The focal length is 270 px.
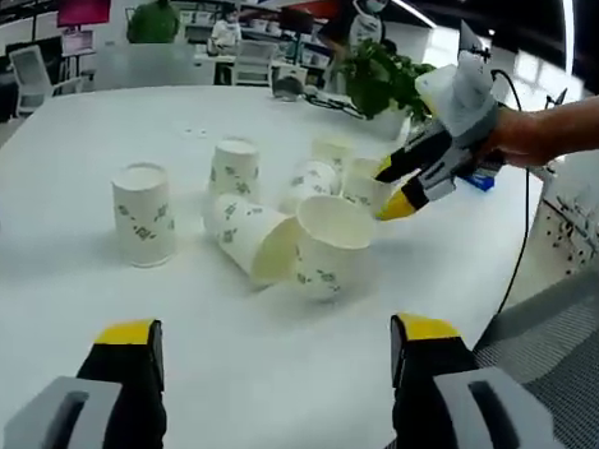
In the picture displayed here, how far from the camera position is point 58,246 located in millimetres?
210

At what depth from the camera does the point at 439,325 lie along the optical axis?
3.86 inches

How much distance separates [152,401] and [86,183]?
38.1cm

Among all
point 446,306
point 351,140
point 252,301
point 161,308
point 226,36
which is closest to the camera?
point 161,308

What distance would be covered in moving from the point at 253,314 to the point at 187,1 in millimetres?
5343

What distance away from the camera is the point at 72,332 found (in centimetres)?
15.3

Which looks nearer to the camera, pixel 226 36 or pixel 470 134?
pixel 470 134

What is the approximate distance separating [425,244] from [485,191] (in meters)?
0.468

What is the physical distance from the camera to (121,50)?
0.732m

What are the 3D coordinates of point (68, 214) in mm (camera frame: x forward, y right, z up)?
(249, -291, 3)

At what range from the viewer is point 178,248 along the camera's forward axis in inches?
10.57

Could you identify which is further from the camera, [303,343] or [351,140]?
[351,140]

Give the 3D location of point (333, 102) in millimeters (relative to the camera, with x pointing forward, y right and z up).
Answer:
(1102, 161, 533)

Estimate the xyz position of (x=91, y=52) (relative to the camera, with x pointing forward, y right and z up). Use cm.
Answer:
(167.0, -206.4, 167.6)

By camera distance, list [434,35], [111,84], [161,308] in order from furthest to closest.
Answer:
[434,35] > [111,84] > [161,308]

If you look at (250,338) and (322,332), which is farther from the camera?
(322,332)

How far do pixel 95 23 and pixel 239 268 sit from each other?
9.791 ft

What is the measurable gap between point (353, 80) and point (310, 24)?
361.6 cm

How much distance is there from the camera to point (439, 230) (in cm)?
41.7

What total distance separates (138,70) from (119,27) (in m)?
4.062

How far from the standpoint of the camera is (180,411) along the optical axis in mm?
144

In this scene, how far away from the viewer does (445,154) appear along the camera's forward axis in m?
0.248

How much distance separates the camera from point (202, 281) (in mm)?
244
